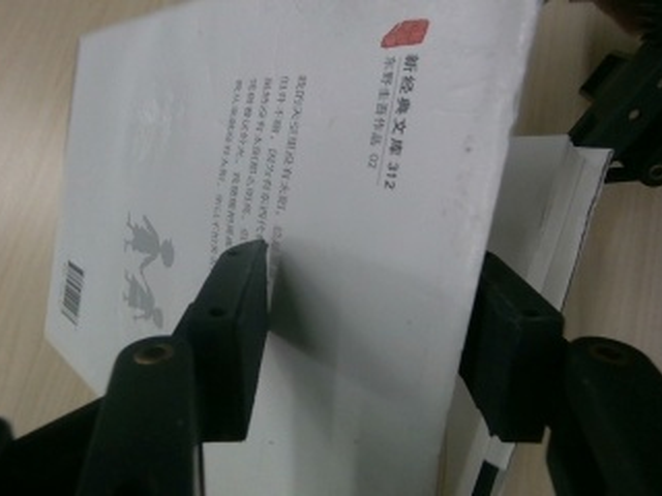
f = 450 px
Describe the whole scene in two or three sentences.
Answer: A white book with Chinese text, a small red mark, a barcode and a grey drawing of two figures sits between two black gripper fingers. Another white, book-like object is partly visible behind it, above a light wood-look surface. Part of some black equipment shows at the upper right.
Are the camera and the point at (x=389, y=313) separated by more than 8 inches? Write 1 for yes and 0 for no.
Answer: 0
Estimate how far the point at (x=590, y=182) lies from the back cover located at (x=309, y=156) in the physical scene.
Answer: 3.8 inches
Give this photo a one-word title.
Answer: Book
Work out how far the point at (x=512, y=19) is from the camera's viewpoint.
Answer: 3.0 inches
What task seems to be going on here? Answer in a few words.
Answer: Gripping a white book
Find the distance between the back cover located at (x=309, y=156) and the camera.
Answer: 4.0 inches
